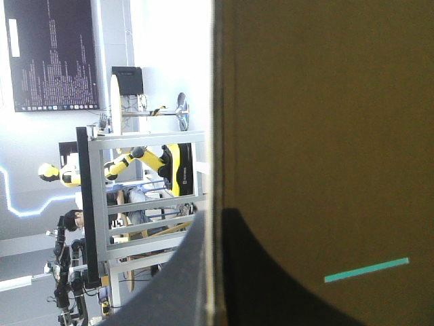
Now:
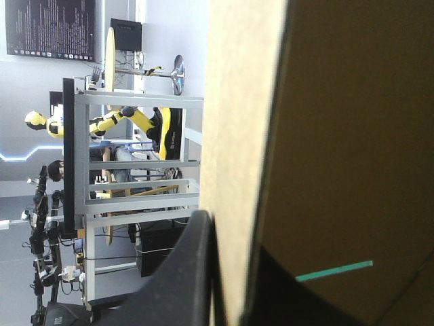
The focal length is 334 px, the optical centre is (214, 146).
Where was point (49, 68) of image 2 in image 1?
[55, 121]
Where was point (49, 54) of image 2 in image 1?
[55, 107]
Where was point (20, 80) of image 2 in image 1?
[29, 135]
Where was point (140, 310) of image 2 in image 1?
on the gripper
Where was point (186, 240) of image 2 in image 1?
on the gripper
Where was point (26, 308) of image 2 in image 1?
out of view
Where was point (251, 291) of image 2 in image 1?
on the gripper
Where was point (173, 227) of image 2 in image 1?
hidden
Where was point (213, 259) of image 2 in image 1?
on the gripper
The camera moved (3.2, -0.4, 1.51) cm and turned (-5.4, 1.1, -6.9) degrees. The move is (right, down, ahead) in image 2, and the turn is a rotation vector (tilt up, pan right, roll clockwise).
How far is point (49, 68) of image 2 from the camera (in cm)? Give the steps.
Same point in image 1: (55, 121)
Lens distortion: small
Corrected for the turn = (55, 121) rotated by (5.4, -1.1, 6.9) degrees = (51, 69)
Shift in x = 51 - 49 = 2 px, too small to triangulate
Depth: about 441.2 cm
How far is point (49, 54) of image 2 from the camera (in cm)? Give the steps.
Same point in image 1: (55, 107)
Lens distortion: small
Corrected for the turn = (55, 107) rotated by (5.4, -1.1, 6.9) degrees = (52, 54)
Shift in x = 52 - 49 = 3 px, too small to triangulate
Depth: about 437.1 cm
